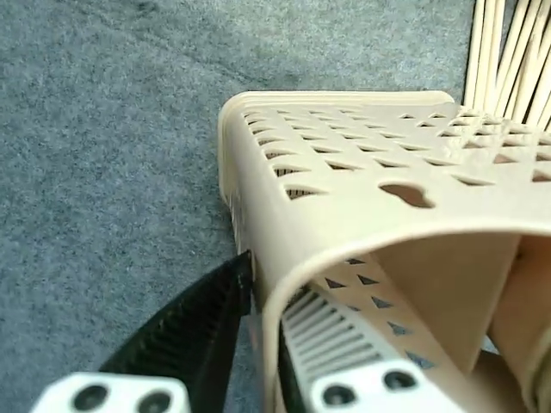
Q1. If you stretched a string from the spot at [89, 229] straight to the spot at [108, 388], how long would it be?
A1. roughly 22.3 cm

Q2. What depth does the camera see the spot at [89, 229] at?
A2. roughly 27.3 cm

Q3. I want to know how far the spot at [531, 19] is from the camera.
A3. roughly 24.6 cm

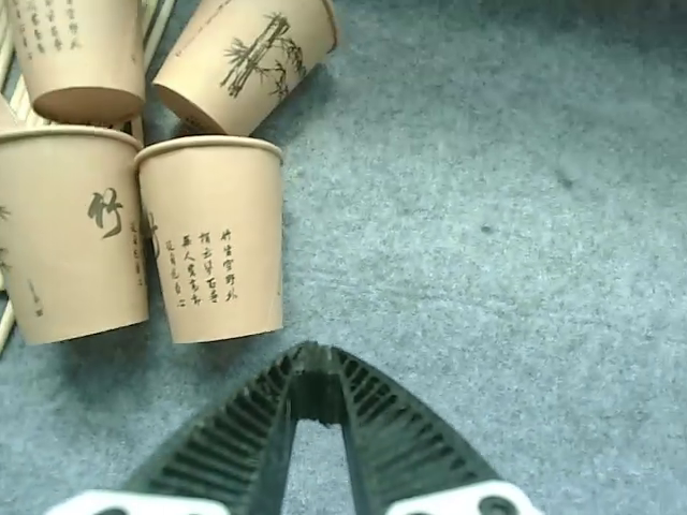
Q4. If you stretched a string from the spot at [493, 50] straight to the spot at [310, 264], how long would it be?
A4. roughly 19.0 cm

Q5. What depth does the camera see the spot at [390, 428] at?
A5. roughly 9.5 cm

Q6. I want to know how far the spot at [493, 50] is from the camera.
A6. roughly 32.3 cm

